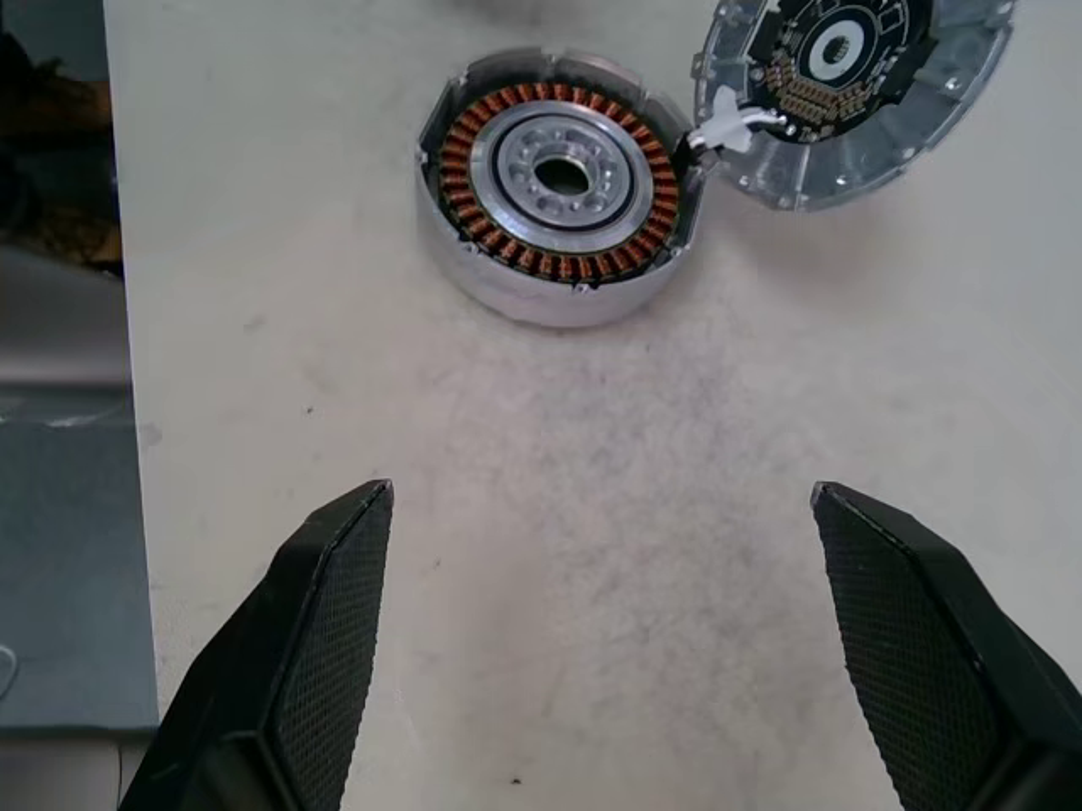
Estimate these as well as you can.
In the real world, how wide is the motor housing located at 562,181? 8.7 centimetres
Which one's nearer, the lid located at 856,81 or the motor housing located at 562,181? the lid
